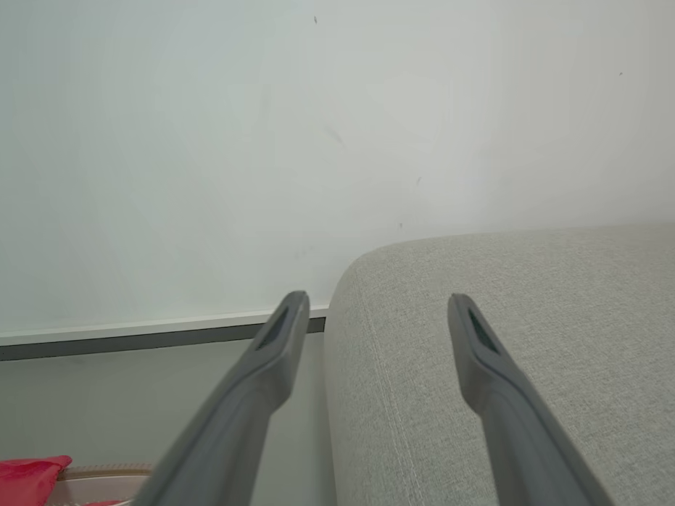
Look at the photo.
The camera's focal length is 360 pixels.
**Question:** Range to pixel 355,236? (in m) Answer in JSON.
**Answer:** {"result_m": 0.704}

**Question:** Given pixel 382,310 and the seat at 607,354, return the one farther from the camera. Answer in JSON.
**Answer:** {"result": "pixel 382,310"}

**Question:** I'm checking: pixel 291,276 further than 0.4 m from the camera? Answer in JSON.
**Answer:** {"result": true}

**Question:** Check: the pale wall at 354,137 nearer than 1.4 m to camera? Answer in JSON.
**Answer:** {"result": true}

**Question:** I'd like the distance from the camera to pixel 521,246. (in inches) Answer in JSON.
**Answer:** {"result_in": 15.4}

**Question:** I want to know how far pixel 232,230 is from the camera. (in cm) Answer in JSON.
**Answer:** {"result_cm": 67.8}

